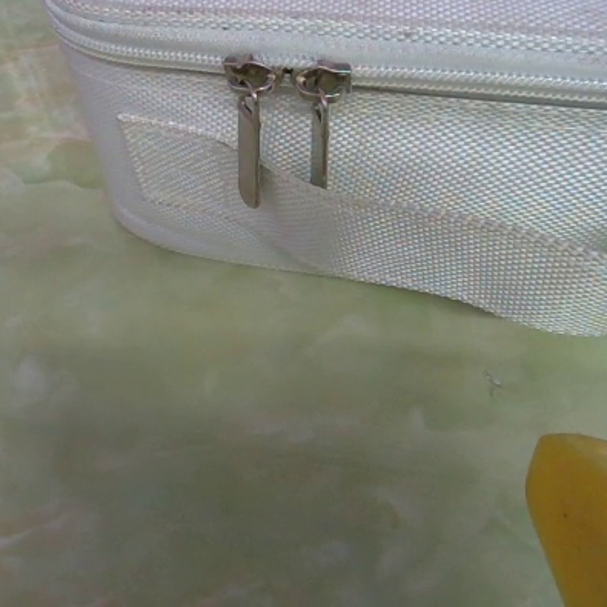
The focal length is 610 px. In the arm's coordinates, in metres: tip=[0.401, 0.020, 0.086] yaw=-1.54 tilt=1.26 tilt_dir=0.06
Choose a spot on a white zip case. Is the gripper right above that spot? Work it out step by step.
White zip case: pixel (420, 100)
Going straight down, the gripper lands at: (252, 557)
Error right in the image ≈ 0.042 m
Error up in the image ≈ 0.071 m
Image right, in the arm's axes = (cos(yaw), sin(yaw)) = (cos(-1.54), sin(-1.54)) = (0.031, -1.000)
Image up, in the arm's axes = (-sin(yaw), cos(yaw)) = (1.000, 0.031)
Move = error right × image right + error up × image up = 0.042 × (0.031, -1.000) + 0.071 × (1.000, 0.031) = (0.072, -0.040) m
Goal = tip + move = (0.401, 0.020) + (0.072, -0.040) = (0.473, -0.020) m
Length of the move = √(0.072² + (-0.040)²) = 0.082 m
Lined up (within 0.02 m)? 0.082 ≥ 0.02, so no
